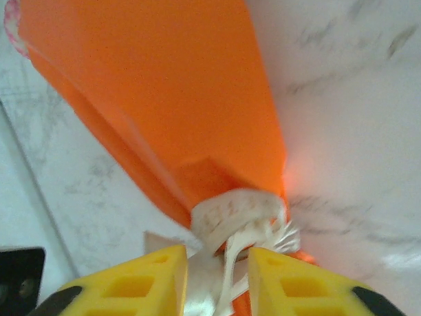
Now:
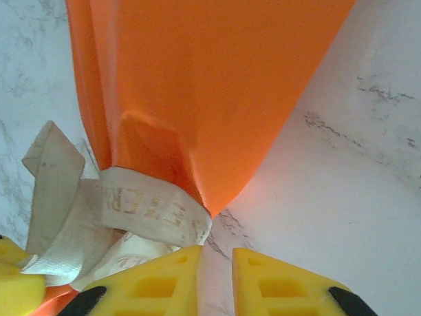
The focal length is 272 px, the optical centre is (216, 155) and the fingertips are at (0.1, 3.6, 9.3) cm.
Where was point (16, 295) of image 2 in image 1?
out of view
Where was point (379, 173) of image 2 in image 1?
[363, 79]
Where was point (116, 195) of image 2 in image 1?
[205, 221]
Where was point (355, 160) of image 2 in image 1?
[342, 86]
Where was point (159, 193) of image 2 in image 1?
[228, 198]
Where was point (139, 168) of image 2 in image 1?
[206, 195]
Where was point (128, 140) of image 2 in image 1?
[189, 185]
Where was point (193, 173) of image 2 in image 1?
[239, 173]
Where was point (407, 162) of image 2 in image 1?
[373, 55]
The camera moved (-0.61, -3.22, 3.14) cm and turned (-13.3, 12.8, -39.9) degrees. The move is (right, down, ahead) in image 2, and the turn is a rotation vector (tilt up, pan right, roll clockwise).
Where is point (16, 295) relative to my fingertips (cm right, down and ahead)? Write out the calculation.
Same point in image 1: out of view, so can't triangulate
Depth by eye ≈ 11.5 cm
Right of the camera ≈ -8.6 cm
Down from the camera ≈ 6.0 cm
Offset = (right, down, depth) - fingertips = (-8.6, 6.0, 11.5) - (0.1, 3.6, 9.3) = (-8.7, 2.4, 2.2) cm
If I closed now, would that point be between the fingertips? no
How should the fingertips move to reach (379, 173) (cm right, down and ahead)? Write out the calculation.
Same point in image 1: (363, 79)
Lens distortion: small
Without the rotation = (363, 79) rotated by (13.3, -12.8, 39.9) degrees = (334, 113)
Shift in y = 113 - 173 = -60 px
Pixels from centre = 113 - 155 = -42 px
Depth = (focal length · move down - pixels from centre · move ahead) / shift = (272 · (-3.22) - (-42) · 3.14) / (-60) = (-875.84 - (-131.88)) / (-60) = -743.96 / (-60) = 12.4 cm
Right of the camera = (x - centre x) · depth / focal length = (379 - 216) · 12.4 / 272 = 7.4 cm
Down from the camera = (y - centre y) · depth / focal length = (173 - 155) · 12.4 / 272 = 0.8 cm
Offset = (right, down, depth) - fingertips = (7.4, 0.8, 12.4) - (0.1, 3.6, 9.3) = (7.3, -2.8, 3.1) cm
If I closed now, would that point be between the fingertips? no
